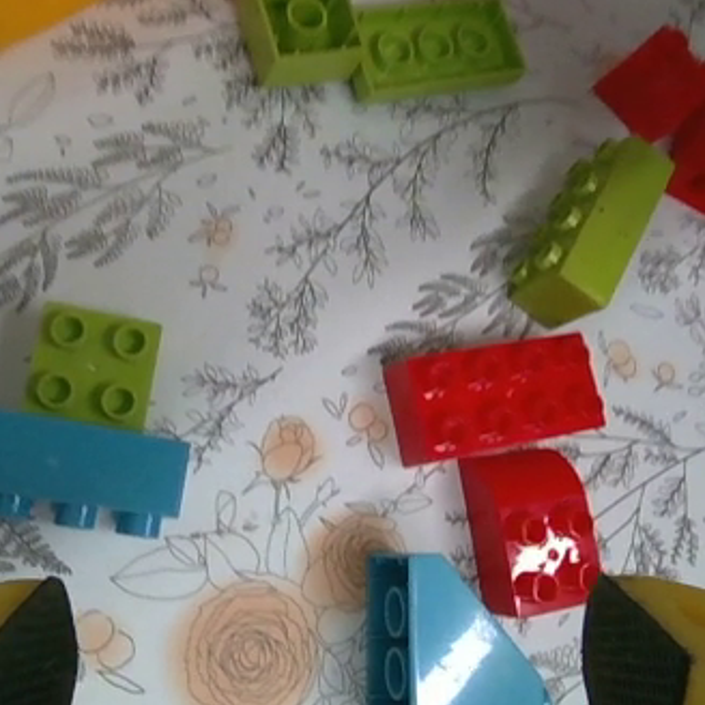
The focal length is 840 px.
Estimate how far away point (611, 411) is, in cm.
28.7
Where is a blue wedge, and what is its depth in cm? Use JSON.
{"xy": [454, 658], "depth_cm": 21.6}
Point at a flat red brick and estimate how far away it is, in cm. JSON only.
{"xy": [491, 396], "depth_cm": 25.3}
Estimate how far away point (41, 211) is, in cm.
24.4
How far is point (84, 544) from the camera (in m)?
0.23
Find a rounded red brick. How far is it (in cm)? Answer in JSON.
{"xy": [529, 529], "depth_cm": 24.5}
